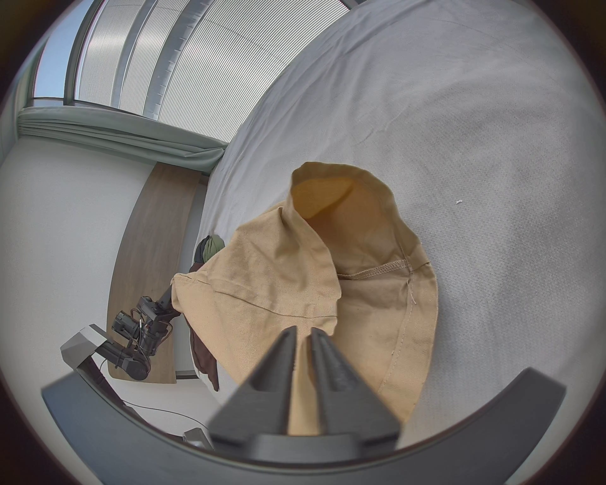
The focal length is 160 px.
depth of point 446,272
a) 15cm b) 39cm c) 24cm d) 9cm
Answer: d
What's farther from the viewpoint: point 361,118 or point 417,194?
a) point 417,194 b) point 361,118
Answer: b
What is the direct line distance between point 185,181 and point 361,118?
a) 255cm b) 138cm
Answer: b
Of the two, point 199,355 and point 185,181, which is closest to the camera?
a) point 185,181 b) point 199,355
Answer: b
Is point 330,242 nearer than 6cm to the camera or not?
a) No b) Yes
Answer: a
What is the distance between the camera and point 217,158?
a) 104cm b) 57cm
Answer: a
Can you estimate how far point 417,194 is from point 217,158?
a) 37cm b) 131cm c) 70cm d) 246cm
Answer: b
